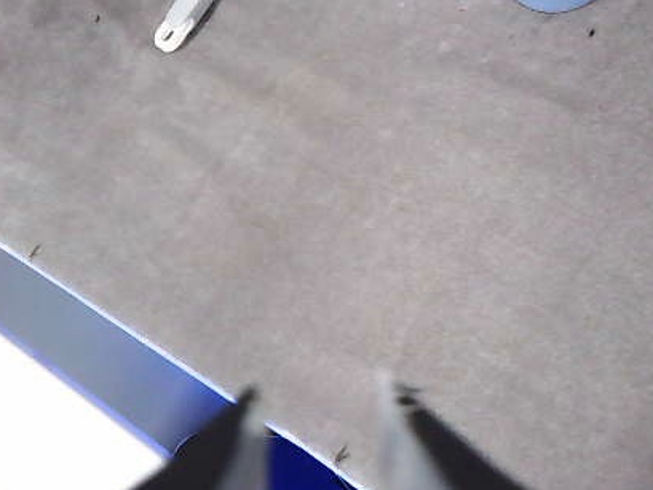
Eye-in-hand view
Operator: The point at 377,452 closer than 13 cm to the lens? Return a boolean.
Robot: False
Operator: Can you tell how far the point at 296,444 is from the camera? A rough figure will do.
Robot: I'd estimate 35 cm.
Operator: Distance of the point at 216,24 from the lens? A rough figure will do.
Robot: Estimated at 45 cm.
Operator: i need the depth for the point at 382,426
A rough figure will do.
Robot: About 34 cm.
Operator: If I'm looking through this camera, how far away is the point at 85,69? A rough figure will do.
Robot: I'd estimate 46 cm.
